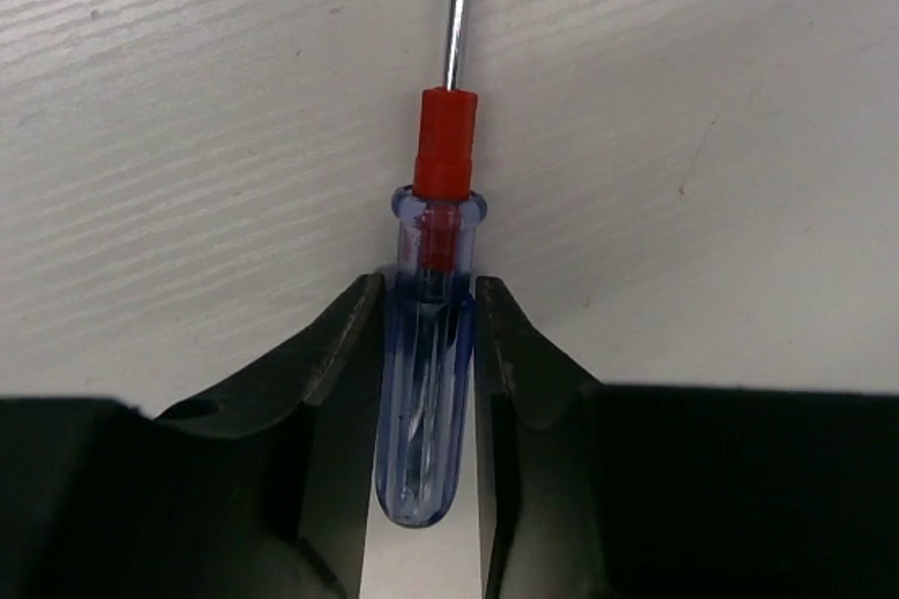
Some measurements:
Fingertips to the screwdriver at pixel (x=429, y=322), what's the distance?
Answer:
About 0.9 cm
